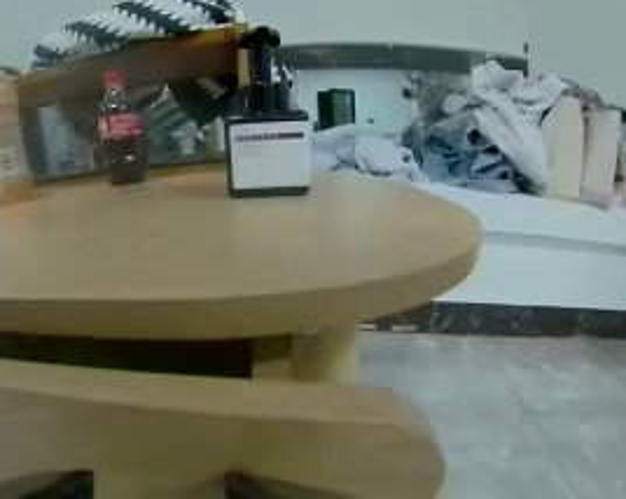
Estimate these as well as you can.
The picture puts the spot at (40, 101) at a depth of twenty-six inches.
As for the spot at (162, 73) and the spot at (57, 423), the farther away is the spot at (162, 73).
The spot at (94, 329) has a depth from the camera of four inches.
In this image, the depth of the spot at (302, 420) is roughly three inches.
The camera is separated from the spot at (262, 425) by three inches.
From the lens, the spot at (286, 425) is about three inches away.
